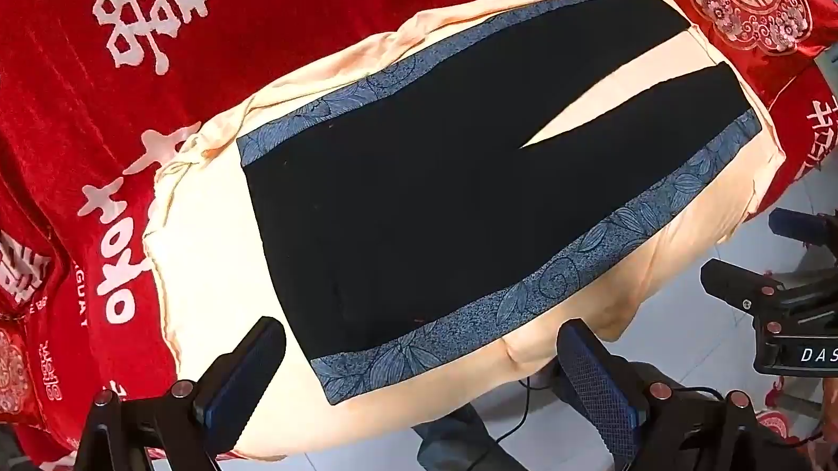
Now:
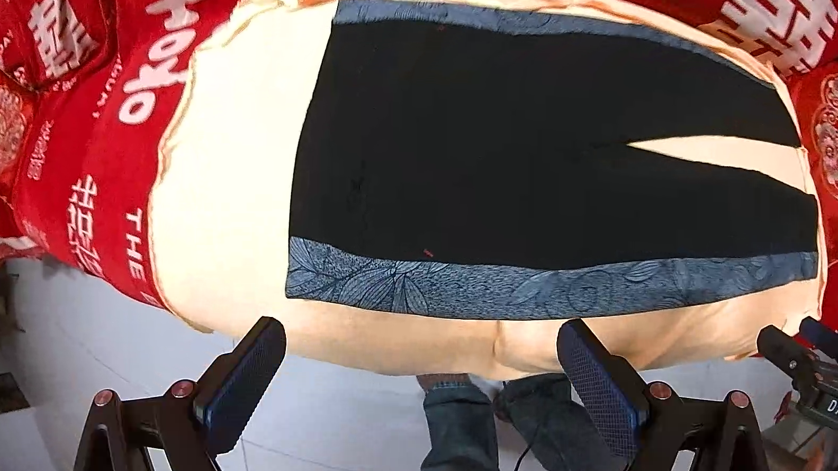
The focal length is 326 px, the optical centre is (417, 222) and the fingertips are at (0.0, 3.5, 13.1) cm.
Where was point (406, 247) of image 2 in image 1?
[398, 325]
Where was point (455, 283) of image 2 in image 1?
[449, 331]
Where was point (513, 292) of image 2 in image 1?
[497, 314]
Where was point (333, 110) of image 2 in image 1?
[284, 244]
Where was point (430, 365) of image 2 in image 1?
[468, 395]
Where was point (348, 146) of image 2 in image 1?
[312, 269]
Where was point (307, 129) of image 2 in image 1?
[273, 270]
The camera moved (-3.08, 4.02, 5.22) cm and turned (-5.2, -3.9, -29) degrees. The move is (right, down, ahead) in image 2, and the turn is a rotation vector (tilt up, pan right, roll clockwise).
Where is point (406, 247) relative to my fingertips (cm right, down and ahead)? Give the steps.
Same point in image 1: (398, 325)
Lens distortion: too large to triangulate
Depth by eye ≈ 29.6 cm
Right of the camera = (x - centre x) * depth / focal length = (406 - 417) * 29.6 / 326 = -1.0 cm
Down from the camera = (y - centre y) * depth / focal length = (247 - 222) * 29.6 / 326 = 2.3 cm
Offset = (right, down, depth) - fingertips = (-1.0, 2.3, 29.6) - (0.0, 3.5, 13.1) = (-1.0, -1.2, 16.5) cm
Would closing now pinch that exact spot? no
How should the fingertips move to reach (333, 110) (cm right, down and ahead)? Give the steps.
Same point in image 1: (284, 244)
Lens distortion: too large to triangulate
Depth by eye ≈ 32.6 cm
Right of the camera ≈ -8.9 cm
Down from the camera ≈ -12.0 cm
Offset = (right, down, depth) - fingertips = (-8.9, -12.0, 32.6) - (0.0, 3.5, 13.1) = (-8.9, -15.5, 19.5) cm
Would closing now pinch that exact spot? no
